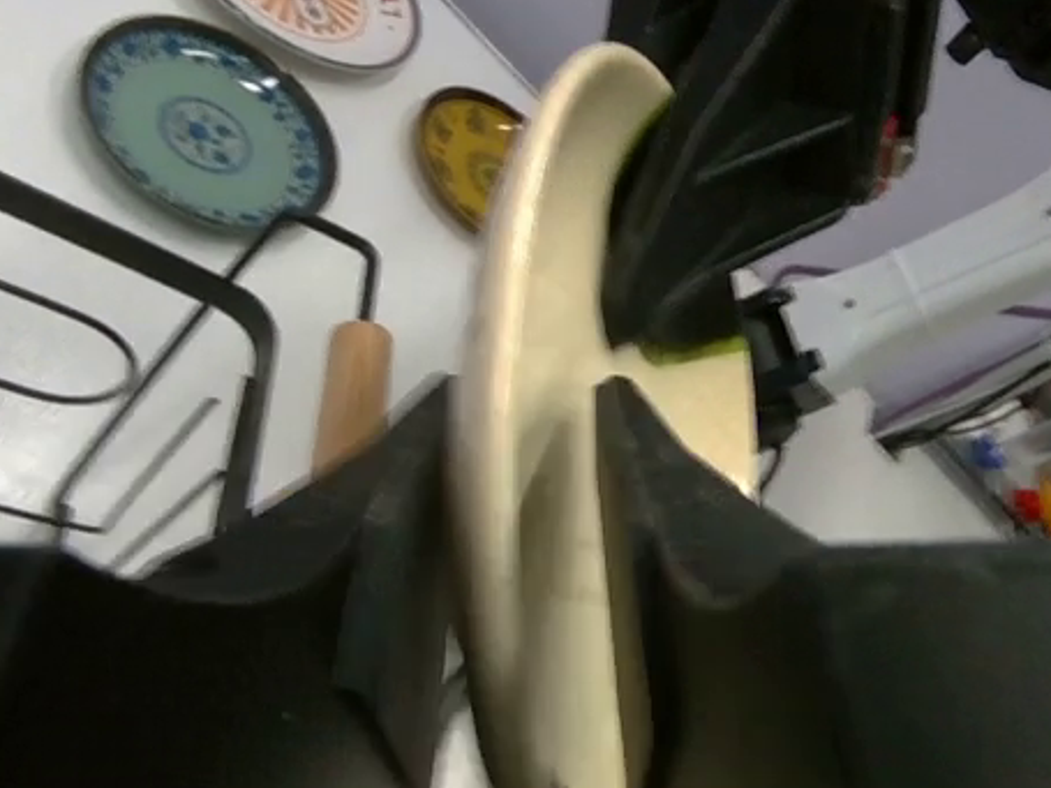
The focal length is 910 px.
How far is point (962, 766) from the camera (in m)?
0.03
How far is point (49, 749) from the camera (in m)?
0.04
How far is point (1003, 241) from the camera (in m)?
0.50
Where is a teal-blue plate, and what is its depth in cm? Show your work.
Position in the image: (202, 123)
Edge pixels: (84, 64), (332, 188)
Apparent size = sqrt((332 - 84)^2 + (188 - 64)^2) = 277 px
Physical size ≈ 14.6 cm
Depth = focal length * physical size / apparent size = 910 * 14.6 / 277 = 48.0 cm
